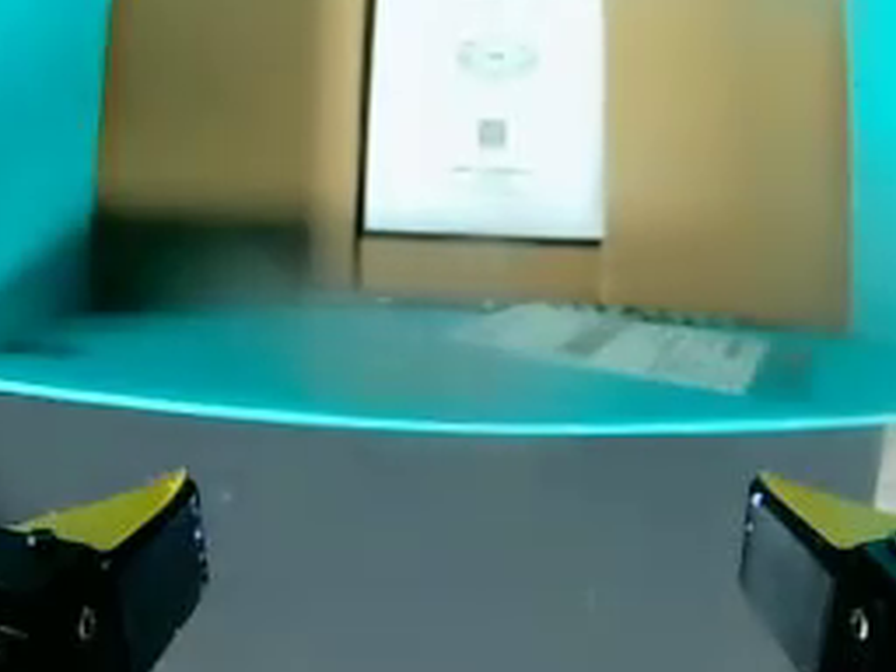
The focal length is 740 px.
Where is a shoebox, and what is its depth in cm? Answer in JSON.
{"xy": [260, 138], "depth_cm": 34.4}
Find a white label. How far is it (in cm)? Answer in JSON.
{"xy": [488, 82], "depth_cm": 34.7}
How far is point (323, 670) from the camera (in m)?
0.35
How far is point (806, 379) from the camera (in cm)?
23.3
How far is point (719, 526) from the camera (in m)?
0.35
